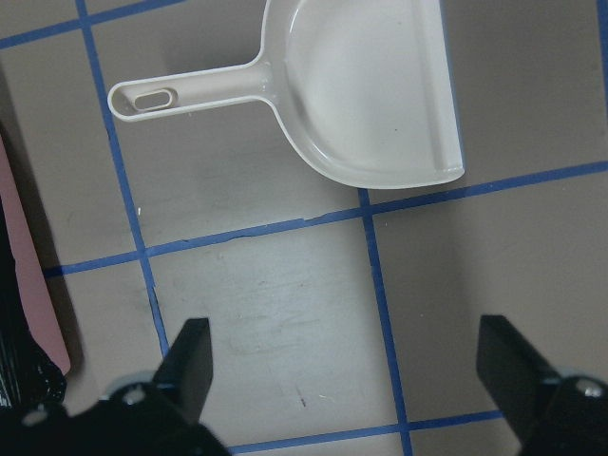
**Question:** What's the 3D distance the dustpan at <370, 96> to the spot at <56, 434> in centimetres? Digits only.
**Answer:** 38.4

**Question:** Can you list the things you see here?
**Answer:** A white dustpan, a partly visible pink and black object, two dark gripper fingers, and a surface marked with blue lines.

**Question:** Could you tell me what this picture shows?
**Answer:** It shows a robot gripper's view looking down at a white dustpan lying on a grey surface with a grid of blue lines, with a pink and black object at the left edge.

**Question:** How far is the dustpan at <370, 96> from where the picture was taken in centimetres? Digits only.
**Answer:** 41.7

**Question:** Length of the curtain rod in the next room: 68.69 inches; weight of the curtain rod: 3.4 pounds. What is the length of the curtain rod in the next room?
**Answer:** 68.69 inches

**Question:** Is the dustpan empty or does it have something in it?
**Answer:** The dustpan is empty.

